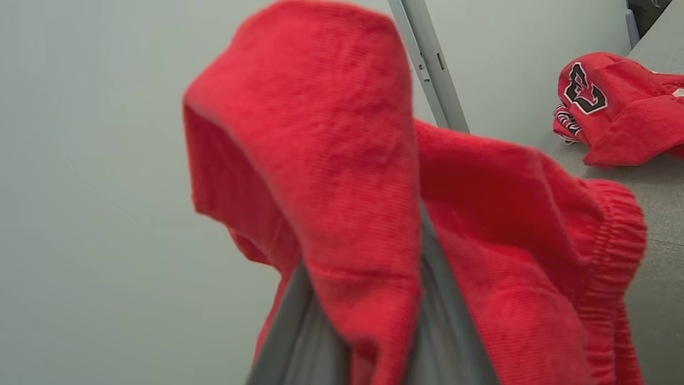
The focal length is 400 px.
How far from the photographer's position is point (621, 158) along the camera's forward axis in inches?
17.26

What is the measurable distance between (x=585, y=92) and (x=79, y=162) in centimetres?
64.1

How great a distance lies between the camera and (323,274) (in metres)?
0.067

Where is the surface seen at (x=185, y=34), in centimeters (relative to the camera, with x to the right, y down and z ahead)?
(-19.1, -19.3, 47.2)

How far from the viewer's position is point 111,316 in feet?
1.612

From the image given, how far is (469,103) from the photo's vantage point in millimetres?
817

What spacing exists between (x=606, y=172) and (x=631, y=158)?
5.4cm

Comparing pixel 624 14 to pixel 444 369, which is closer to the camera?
pixel 444 369

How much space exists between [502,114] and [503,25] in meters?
0.201

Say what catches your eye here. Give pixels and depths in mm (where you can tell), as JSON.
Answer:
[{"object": "jersey", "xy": [623, 113], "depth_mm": 430}, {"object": "shorts", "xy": [328, 148]}]

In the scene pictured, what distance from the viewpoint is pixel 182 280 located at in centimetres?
53.4

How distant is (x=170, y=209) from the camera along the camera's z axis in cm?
50.8

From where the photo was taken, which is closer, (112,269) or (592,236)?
(592,236)

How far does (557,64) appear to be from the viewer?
3.221 feet

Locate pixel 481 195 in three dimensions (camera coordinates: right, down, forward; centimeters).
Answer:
(3.7, 0.1, 10.6)

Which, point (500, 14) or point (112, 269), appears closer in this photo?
point (112, 269)

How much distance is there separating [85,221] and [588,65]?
25.62 inches

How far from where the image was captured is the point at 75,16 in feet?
1.325
